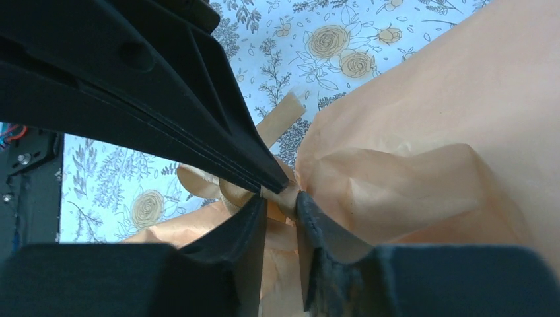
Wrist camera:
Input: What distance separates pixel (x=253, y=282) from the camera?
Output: Its depth is about 84 mm.
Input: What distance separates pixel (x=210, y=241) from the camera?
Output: Its depth is about 80 mm.
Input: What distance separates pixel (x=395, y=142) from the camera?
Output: Its depth is about 122 mm.
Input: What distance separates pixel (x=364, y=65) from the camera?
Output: Its depth is about 250 mm.
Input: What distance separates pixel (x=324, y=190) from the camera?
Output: Its depth is about 154 mm.
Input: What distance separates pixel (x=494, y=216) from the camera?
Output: Its depth is about 107 mm.
